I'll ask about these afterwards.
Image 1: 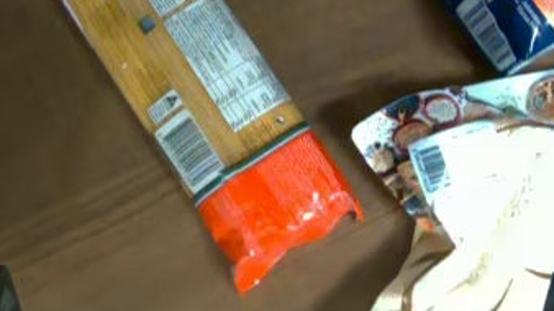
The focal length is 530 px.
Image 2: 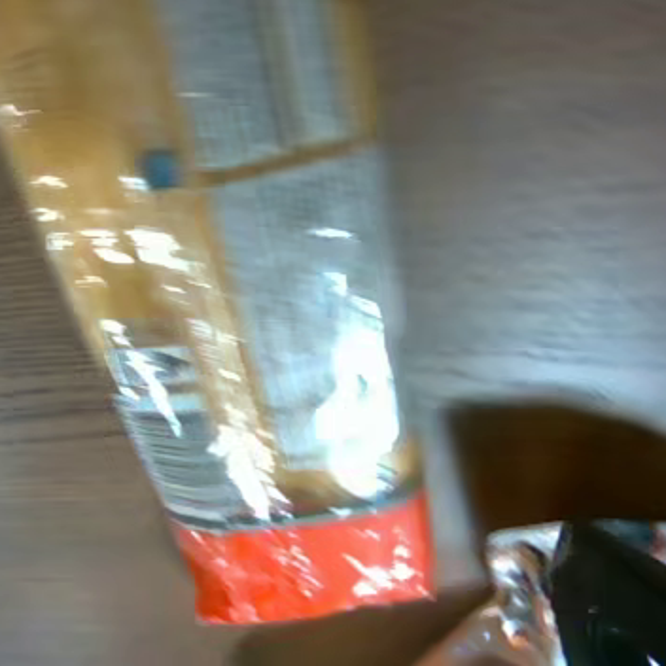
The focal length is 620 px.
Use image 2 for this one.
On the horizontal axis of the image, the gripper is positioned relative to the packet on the right.
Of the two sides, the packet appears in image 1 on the left.
